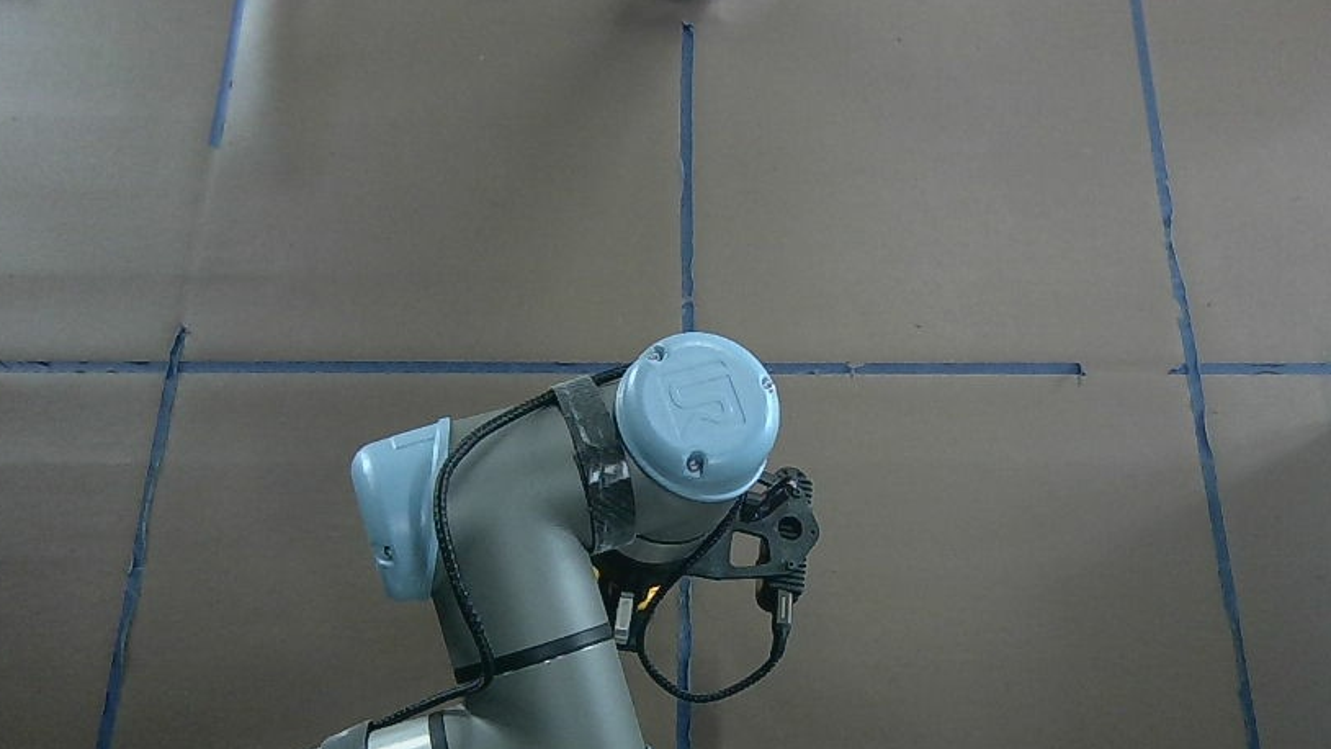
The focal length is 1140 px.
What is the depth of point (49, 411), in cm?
88.5
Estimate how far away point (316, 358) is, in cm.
89.7
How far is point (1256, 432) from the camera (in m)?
0.888
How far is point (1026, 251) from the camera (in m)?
0.938
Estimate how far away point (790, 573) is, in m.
0.672
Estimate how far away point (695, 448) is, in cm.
50.9
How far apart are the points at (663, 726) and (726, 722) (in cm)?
4.5
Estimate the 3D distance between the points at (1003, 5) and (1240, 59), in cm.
21.5
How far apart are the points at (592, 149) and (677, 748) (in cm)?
51.1
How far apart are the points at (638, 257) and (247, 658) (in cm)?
42.9
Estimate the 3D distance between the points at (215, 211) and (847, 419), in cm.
54.6
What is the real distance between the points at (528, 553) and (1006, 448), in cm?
48.8
